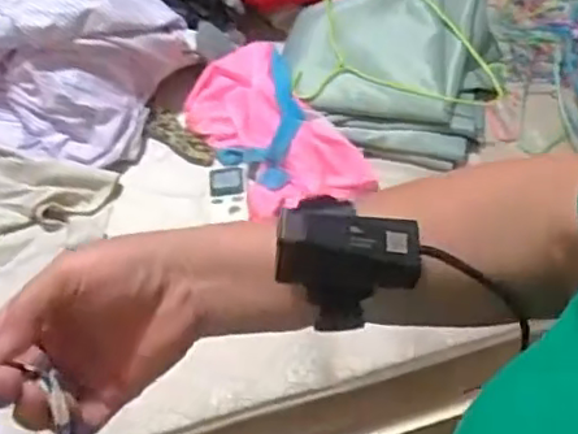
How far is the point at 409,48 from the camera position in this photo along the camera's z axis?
1195 mm

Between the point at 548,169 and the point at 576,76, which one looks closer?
the point at 548,169

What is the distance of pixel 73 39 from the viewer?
3.718 ft

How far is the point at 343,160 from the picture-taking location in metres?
1.125

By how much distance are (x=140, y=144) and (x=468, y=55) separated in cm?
55.2

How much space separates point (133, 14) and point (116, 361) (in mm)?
845

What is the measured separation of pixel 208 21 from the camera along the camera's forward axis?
4.282 feet

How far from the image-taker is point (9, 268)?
1075 millimetres

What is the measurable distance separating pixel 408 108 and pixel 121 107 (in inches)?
17.74

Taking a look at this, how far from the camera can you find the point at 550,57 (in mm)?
1239

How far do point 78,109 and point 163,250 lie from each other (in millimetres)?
826

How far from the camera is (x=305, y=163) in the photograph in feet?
3.663

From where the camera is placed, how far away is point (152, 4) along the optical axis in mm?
1190

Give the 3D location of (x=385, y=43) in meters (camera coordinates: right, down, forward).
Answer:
(0.159, -0.288, 1.207)

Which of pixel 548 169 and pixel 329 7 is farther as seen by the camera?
pixel 329 7

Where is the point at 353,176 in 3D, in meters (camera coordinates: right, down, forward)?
(0.098, -0.064, 1.119)

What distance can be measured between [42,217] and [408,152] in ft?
1.843

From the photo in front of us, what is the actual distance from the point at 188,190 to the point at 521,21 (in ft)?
2.080

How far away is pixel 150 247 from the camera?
0.389m

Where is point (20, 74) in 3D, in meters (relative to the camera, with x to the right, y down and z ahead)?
(-0.420, -0.225, 1.168)
